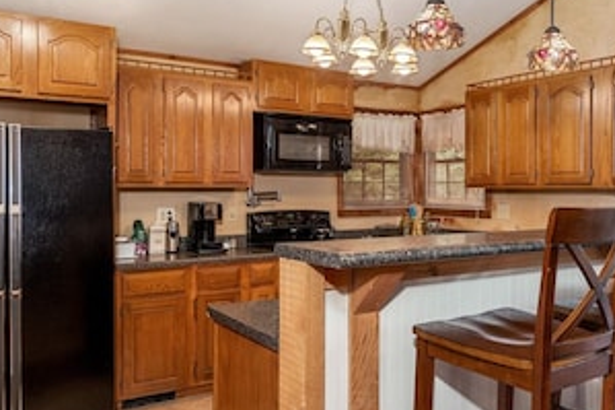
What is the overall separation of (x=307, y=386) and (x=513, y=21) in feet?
13.3

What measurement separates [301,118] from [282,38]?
62 cm

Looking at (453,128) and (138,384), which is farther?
(453,128)

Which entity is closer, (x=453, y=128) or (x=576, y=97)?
(x=576, y=97)

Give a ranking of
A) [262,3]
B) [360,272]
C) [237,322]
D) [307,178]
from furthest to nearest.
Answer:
[307,178] > [262,3] > [237,322] > [360,272]

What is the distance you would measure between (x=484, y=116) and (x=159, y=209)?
102 inches

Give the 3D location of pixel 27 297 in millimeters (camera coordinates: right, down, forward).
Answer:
(-1438, 474, 3242)

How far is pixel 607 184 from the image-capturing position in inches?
144

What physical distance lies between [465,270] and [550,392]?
22.9 inches

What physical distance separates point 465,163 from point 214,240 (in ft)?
7.11

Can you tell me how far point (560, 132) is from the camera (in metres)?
3.94

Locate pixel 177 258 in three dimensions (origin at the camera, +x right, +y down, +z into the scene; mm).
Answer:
(-823, 341, 3952)

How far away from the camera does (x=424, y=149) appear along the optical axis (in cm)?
555

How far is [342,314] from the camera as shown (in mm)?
1746

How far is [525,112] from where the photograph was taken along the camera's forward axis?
13.8ft

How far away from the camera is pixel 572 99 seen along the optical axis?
384cm

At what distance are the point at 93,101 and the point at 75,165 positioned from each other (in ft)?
1.94

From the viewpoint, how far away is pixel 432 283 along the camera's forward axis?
6.34ft

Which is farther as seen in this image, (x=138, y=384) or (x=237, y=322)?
(x=138, y=384)

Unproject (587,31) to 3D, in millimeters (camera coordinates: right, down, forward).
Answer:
(2131, -1313, 4209)

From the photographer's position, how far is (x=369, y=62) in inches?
110

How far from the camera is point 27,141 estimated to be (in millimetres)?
3198

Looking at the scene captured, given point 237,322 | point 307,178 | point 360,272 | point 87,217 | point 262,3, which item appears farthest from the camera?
point 307,178
